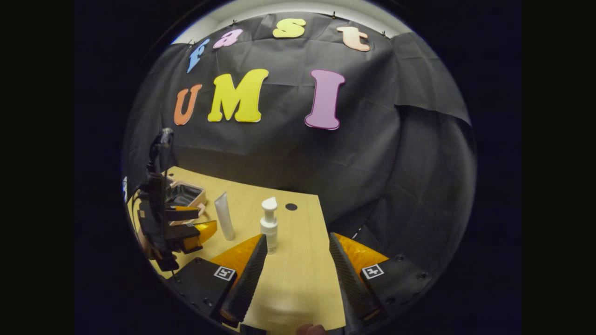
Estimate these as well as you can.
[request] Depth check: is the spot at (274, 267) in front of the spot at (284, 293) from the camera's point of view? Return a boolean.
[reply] false
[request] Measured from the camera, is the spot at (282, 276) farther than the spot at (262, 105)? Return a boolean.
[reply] false
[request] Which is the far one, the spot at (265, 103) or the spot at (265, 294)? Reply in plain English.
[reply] Farther: the spot at (265, 103)
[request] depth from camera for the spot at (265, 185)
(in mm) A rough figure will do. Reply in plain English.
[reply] Around 841 millimetres.
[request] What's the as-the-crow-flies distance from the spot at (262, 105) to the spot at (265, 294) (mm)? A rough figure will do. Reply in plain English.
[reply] It's about 832 millimetres.
